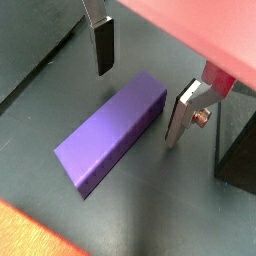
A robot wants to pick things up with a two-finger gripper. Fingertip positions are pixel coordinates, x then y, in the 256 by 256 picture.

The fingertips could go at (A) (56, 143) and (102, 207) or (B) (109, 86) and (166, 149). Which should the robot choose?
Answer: B

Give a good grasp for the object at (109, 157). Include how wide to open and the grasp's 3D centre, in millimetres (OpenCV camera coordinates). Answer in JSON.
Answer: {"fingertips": [[104, 101], [149, 150]], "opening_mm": 62, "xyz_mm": [0, -4, 147]}

